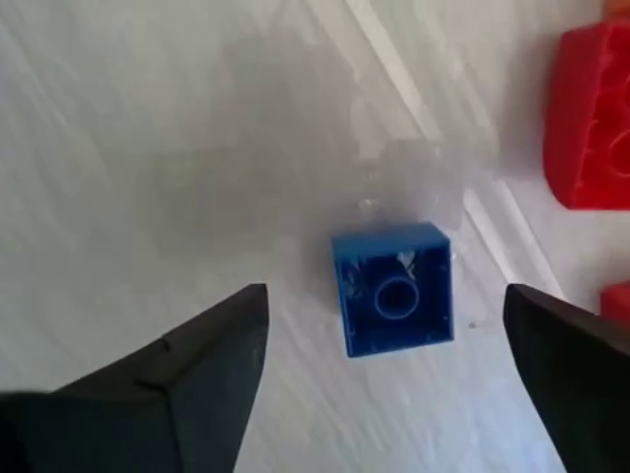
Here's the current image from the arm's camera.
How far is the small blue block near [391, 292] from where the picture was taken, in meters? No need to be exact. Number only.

0.12

